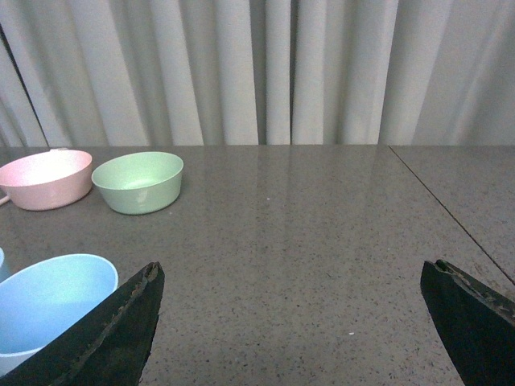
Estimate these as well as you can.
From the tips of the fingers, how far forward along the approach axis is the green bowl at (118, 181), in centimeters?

Around 33.8 cm

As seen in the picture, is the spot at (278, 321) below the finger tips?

Yes

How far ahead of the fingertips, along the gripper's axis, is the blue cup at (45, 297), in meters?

Around 0.079 m

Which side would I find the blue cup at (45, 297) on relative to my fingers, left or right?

Left

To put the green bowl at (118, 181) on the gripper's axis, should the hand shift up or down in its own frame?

Down

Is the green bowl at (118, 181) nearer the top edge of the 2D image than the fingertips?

Yes

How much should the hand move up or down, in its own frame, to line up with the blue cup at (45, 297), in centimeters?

Down by 10.2 cm

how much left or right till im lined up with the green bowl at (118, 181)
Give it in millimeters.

Left by 212 mm

